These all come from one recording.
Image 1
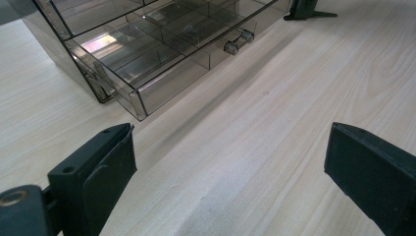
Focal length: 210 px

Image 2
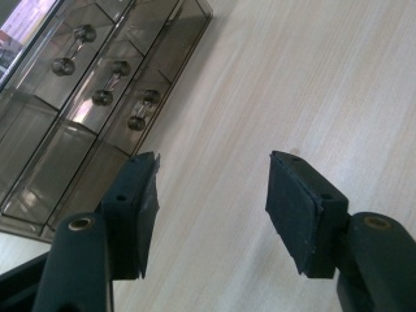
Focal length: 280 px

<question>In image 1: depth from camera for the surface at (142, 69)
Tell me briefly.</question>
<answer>Estimated at 9.4 inches.</answer>
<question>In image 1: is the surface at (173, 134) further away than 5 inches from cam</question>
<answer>Yes</answer>
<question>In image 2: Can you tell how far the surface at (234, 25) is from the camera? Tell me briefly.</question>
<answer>9.5 inches.</answer>
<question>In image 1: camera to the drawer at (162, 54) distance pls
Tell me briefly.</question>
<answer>9.7 inches, roughly.</answer>
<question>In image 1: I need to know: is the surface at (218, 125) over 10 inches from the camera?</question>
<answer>No</answer>
